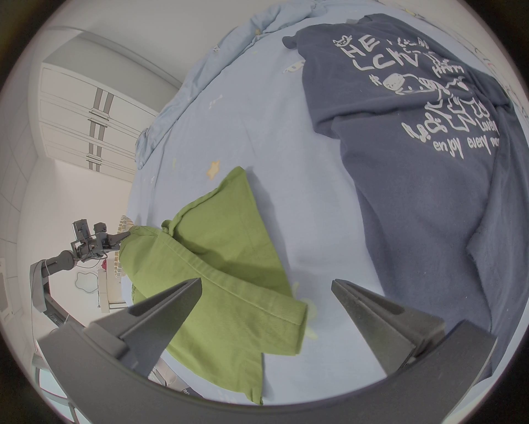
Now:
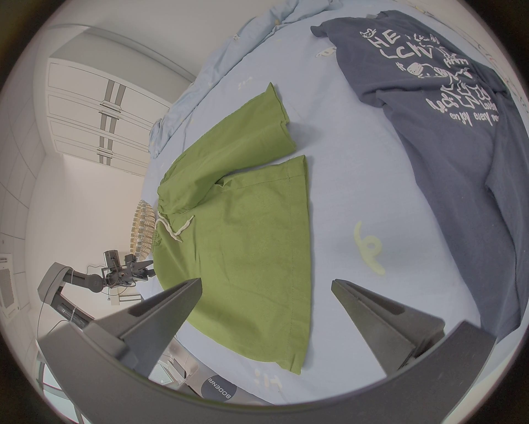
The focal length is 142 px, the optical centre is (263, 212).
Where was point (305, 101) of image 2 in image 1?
[261, 129]
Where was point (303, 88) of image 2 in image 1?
[262, 112]
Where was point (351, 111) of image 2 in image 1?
[304, 145]
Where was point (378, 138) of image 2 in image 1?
[329, 181]
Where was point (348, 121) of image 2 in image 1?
[298, 158]
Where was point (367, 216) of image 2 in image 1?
[303, 275]
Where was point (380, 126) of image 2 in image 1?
[334, 165]
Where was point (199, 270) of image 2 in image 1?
hidden
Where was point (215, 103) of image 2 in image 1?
[190, 121]
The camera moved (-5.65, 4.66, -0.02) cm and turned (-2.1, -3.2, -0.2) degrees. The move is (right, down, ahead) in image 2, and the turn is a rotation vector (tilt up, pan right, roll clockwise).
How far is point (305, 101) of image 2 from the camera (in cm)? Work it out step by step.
Match in image 1: (261, 129)
Lens distortion: too large to triangulate
Depth by eye ~ 18.0 cm
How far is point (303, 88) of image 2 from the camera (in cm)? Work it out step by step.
Match in image 1: (262, 112)
Lens distortion: too large to triangulate
Depth by eye ~ 18.6 cm
